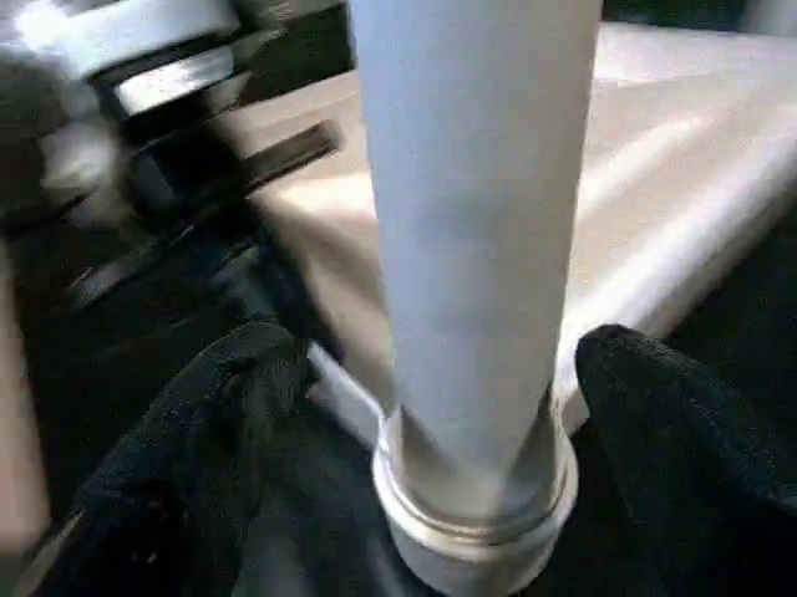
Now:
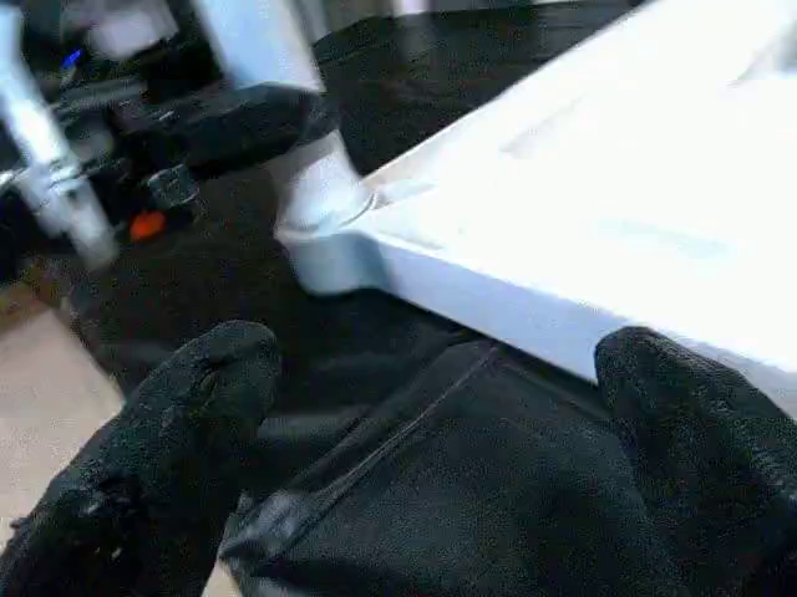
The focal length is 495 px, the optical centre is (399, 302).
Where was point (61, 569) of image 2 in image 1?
on the gripper
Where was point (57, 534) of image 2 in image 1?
on the gripper
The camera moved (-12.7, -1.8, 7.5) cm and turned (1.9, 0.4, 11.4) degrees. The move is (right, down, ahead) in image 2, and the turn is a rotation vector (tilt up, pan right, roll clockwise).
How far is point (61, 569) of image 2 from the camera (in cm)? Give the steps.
Same point in image 1: it moves with the camera, so can't triangulate
Depth by eye ≈ 5.4 cm
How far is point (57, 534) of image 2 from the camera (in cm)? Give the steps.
Same point in image 1: it moves with the camera, so can't triangulate
Depth by eye ≈ 5.5 cm
